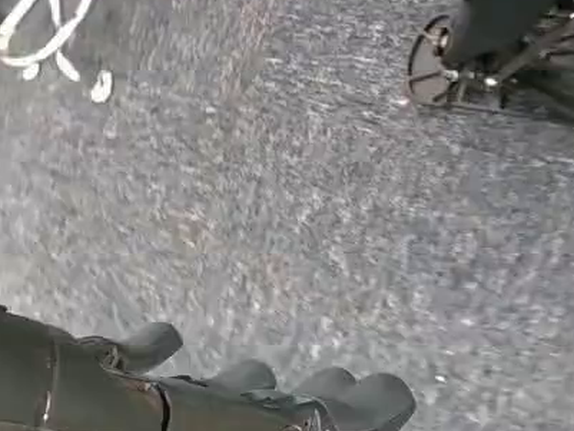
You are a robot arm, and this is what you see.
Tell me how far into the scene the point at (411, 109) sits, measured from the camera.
27.7 in or so.

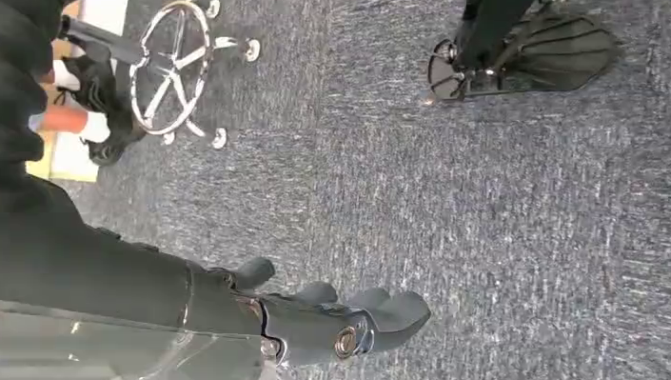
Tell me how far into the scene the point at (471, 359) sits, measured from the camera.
24.0 in or so.

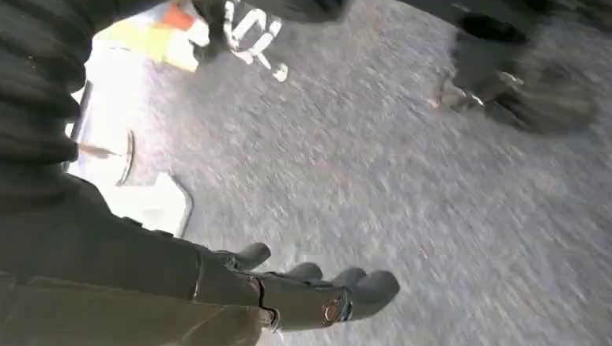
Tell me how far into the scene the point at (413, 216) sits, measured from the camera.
27.0 in or so.

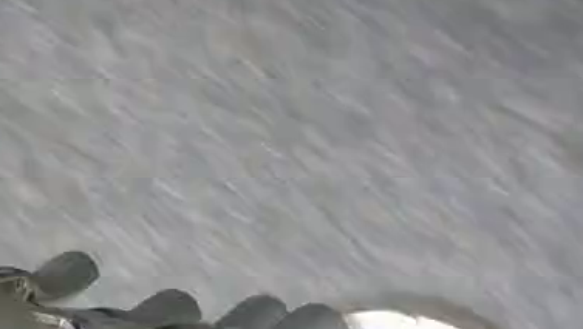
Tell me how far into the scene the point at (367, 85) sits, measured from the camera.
31.5 in or so.

